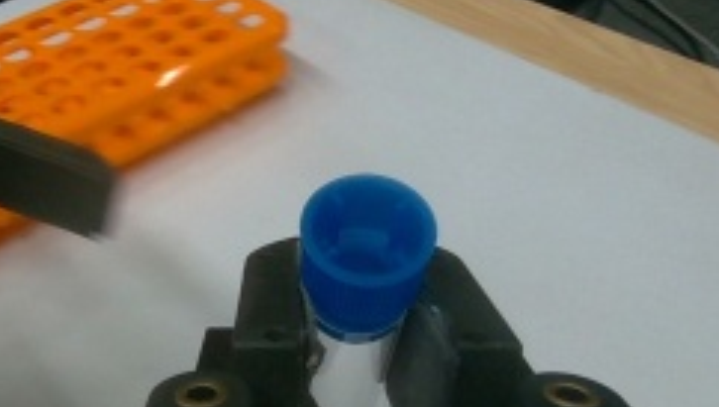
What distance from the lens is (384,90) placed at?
0.40m

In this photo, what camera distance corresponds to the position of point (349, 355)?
0.288 ft

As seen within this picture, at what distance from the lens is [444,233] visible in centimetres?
31.8

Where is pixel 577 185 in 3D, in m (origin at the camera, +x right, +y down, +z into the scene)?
(0.108, -0.008, 0.341)

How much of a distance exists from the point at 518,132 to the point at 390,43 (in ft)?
0.38

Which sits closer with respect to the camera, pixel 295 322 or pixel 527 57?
pixel 295 322

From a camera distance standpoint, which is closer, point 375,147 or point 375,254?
point 375,254

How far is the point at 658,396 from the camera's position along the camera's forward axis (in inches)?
10.08

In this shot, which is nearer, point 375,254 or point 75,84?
point 375,254

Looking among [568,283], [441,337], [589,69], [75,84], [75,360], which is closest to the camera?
[441,337]

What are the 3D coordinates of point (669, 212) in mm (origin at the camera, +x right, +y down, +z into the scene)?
(147, 5, 327)

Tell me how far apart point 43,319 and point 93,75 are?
134 mm

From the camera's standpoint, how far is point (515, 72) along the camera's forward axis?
41.3 cm

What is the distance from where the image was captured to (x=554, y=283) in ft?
0.97

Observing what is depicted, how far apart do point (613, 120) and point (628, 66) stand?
0.303ft

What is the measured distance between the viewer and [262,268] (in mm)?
94

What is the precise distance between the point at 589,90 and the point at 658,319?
0.16m

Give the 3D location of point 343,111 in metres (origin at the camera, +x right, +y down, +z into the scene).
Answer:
(-0.011, -0.053, 0.387)

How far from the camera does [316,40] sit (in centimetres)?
44.4

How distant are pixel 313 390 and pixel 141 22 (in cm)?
33.9

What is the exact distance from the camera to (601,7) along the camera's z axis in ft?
5.62

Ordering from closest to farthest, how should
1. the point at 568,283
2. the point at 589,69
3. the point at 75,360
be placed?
the point at 75,360 → the point at 568,283 → the point at 589,69

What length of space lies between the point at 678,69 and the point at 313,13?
24.3 centimetres
